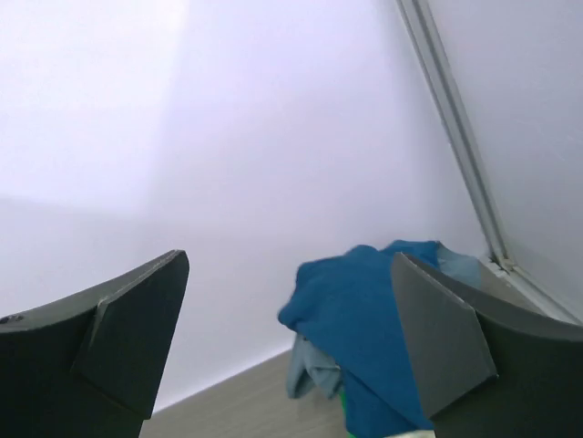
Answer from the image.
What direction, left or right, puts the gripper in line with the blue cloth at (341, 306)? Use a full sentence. In the photo, the blue cloth at (341, 306) is found to the right of the gripper.
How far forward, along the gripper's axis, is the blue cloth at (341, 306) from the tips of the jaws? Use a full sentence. Looking down the gripper's axis, the fingertips are behind the blue cloth at (341, 306) by 10.8 cm.
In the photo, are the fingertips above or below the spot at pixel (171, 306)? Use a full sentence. The fingertips appear above the spot at pixel (171, 306) in the photo.
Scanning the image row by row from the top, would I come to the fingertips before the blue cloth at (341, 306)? Yes.
